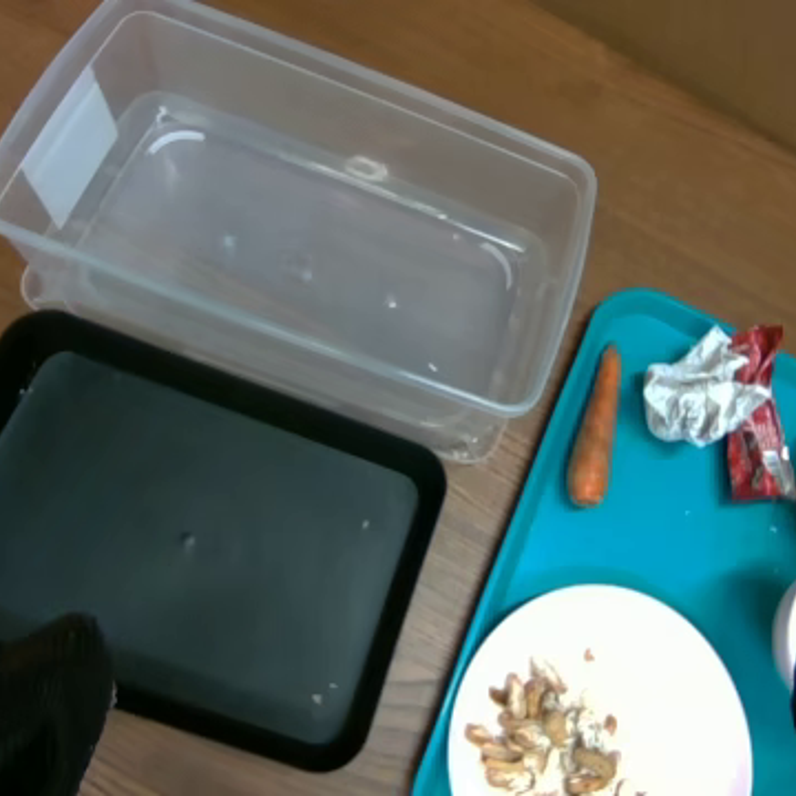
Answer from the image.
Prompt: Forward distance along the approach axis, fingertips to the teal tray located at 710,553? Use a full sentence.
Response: The fingertips would come level with the teal tray located at 710,553 after a forward move of 32.9 centimeters.

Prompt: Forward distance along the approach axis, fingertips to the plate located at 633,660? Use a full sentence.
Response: The fingertips would come level with the plate located at 633,660 after a forward move of 26.5 centimeters.

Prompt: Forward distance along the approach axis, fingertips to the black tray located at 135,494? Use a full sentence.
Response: The fingertips would come level with the black tray located at 135,494 after a forward move of 28.6 centimeters.

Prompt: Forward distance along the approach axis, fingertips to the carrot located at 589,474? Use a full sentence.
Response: The fingertips would come level with the carrot located at 589,474 after a forward move of 33.0 centimeters.

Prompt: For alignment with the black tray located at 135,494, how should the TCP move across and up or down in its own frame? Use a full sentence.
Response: The in-plane displacement from the gripper axis to the black tray located at 135,494 amounts to 19.0 centimeters to the left and 16.4 centimeters down.

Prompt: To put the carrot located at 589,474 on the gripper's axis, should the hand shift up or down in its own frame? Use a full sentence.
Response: To aim directly at the carrot located at 589,474, the end effector must shift, in its own frame, down.

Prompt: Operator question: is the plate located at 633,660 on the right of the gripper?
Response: yes

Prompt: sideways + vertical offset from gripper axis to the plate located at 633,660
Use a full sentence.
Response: The alignment correction needed for the plate located at 633,660 in the end effector's frame is 11.2 centimeters to the right and 27.5 centimeters down.

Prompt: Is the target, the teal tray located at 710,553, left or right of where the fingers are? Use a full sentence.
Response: From the hand's current position, the teal tray located at 710,553 is to the right.

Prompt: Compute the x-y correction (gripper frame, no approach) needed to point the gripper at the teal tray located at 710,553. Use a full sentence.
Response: In the gripper frame, pointing the fingers straight at the teal tray located at 710,553 calls for a shift of 17.6 centimeters to the right and 24.1 centimeters down.

